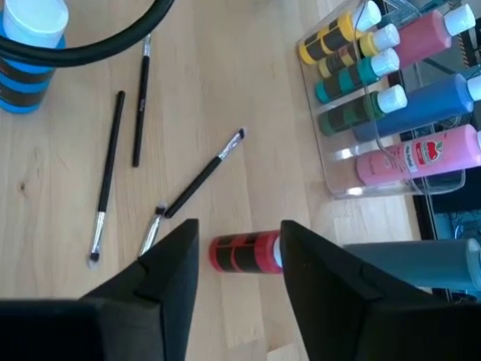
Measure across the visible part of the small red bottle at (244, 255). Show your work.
Actual span ≈ 3.0 cm
Edge pixels: (243, 233), (246, 271)
Span in pixels = √((246 − 243)² + (271 − 233)²) = 38 px
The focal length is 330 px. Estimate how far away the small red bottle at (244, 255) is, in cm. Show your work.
Distance from the camera = focal length × actual span ÷ span in pixels = 330 × 3.0 ÷ 38 = 26.1 cm
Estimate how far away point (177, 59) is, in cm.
32.3
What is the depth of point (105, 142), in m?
0.263
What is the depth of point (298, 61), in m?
0.443
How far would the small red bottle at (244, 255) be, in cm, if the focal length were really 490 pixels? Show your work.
Distance from the camera = focal length × actual span ÷ span in pixels = 490 × 3.0 ÷ 38 = 38.7 cm
